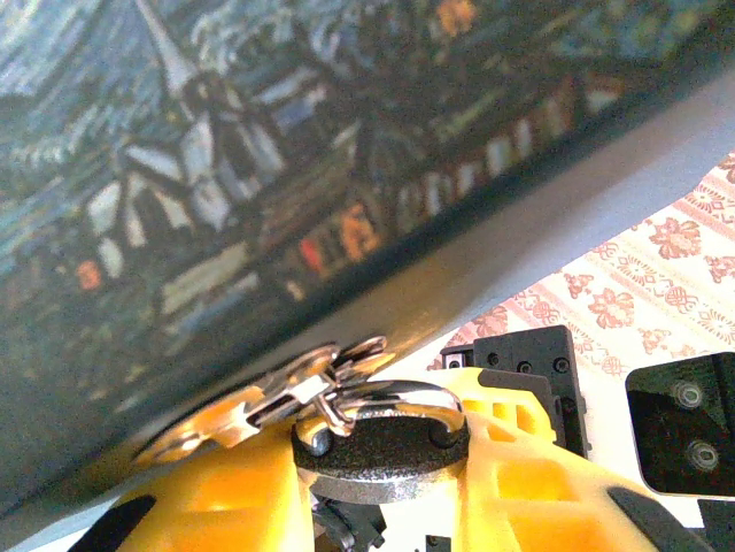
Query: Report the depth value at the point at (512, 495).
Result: ~66 mm
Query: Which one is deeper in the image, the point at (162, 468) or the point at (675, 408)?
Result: the point at (675, 408)
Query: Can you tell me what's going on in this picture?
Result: A gripper with yellow fingers is holding a dark piece with a shiny metal ring and clasp, beside a surface printed with a painted village scene, above a floral-patterned cloth.
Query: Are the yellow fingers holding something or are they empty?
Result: They are holding a dark, rough-textured piece with a metal ring.
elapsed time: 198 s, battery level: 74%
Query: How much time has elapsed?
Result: The elapsed time is 198 s.
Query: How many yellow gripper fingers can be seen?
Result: There are two yellow gripper fingers.
